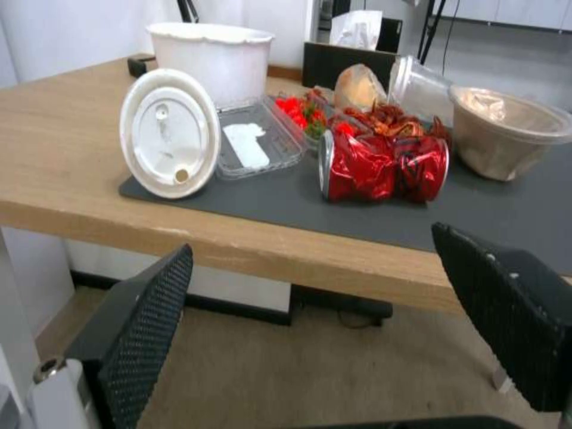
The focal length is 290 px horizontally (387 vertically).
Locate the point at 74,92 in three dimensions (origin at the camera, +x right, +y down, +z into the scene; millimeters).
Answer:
(-372, -169, 503)

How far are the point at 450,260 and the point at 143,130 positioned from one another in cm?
24.4

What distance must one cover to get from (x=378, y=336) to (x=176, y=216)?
1.100m

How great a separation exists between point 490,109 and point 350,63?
31.0 cm

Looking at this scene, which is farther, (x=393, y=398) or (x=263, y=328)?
(x=263, y=328)

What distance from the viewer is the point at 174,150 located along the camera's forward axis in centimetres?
26.1

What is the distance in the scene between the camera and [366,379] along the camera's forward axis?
1.047 m

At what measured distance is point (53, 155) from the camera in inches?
12.91

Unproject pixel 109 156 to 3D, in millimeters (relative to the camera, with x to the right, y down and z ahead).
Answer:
(-210, -57, 340)

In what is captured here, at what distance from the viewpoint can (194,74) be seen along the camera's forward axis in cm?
46.0

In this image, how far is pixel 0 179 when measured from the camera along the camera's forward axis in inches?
11.08

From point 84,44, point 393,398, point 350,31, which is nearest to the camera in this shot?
point 350,31

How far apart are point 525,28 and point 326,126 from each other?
272.2 centimetres

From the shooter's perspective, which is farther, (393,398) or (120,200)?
(393,398)

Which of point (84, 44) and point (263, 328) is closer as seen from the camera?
point (84, 44)

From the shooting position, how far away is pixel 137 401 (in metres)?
0.080

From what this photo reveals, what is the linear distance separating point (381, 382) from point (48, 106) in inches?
42.67

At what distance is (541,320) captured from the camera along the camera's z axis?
0.068m

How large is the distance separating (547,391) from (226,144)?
1.203 ft

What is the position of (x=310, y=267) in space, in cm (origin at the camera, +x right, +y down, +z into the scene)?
(1.9, 2.9, 24.1)

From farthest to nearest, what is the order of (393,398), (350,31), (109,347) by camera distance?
(393,398) > (350,31) > (109,347)

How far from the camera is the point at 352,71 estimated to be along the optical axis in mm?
529

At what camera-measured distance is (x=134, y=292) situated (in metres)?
0.085
